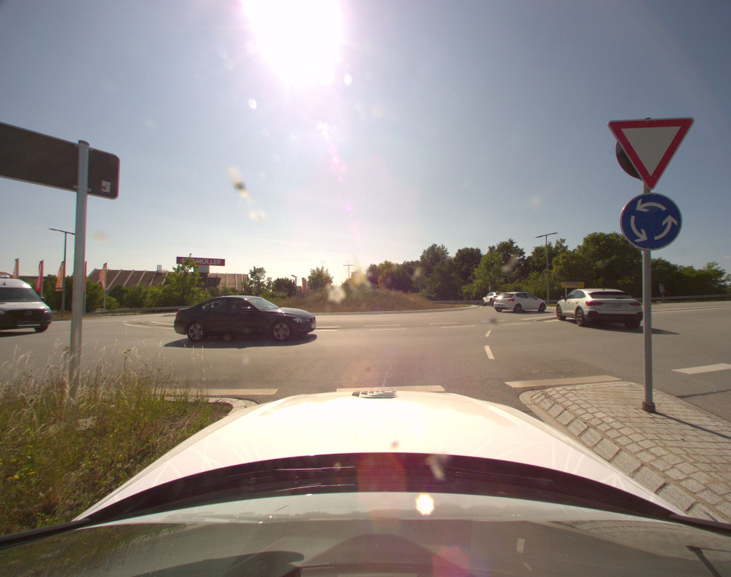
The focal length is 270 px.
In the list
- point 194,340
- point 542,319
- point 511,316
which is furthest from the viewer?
point 511,316

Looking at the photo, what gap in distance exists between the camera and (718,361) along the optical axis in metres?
5.39

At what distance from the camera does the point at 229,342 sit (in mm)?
8478

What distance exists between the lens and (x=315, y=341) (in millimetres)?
8325

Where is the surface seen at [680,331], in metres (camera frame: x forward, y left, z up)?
(9.50, -10.74, -1.52)

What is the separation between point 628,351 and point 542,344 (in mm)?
1697

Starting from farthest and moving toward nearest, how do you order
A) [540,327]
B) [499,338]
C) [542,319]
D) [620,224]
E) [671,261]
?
[671,261], [542,319], [540,327], [499,338], [620,224]

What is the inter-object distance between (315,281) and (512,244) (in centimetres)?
5116

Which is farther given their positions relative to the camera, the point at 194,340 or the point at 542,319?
the point at 542,319

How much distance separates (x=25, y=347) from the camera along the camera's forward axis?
851 cm

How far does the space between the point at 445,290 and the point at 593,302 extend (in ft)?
139

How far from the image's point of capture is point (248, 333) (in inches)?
334

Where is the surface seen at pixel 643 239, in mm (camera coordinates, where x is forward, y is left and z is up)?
(2878, -2869, 496)

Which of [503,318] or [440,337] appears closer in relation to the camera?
[440,337]

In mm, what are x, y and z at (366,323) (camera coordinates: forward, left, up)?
(12817, 177, -1688)

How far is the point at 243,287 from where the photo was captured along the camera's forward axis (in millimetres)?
60546

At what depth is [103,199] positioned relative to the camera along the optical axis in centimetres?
307

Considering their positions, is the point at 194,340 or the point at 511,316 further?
the point at 511,316

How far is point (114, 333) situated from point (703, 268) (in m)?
74.8

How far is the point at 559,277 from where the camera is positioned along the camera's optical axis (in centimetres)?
4350

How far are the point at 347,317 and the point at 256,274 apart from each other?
5130 centimetres

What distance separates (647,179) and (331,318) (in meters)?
14.2

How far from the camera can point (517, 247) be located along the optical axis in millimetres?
63850
